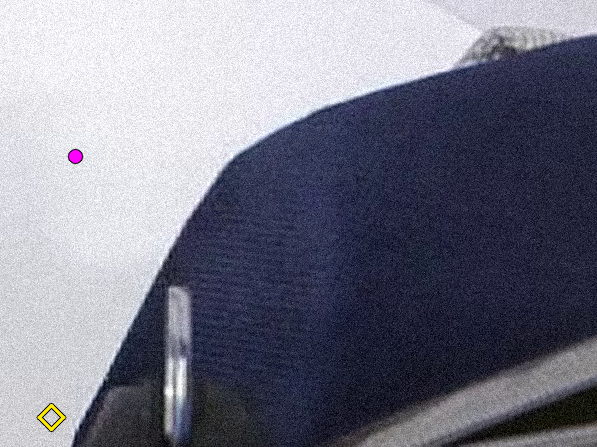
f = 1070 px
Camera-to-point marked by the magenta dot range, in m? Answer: In this image, the depth of the point marked by the magenta dot is roughly 0.526 m.
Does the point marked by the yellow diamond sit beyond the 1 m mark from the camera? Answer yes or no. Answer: no
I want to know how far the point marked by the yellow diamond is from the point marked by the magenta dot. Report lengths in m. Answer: The point marked by the yellow diamond and the point marked by the magenta dot sit about 0.161 m from each other.
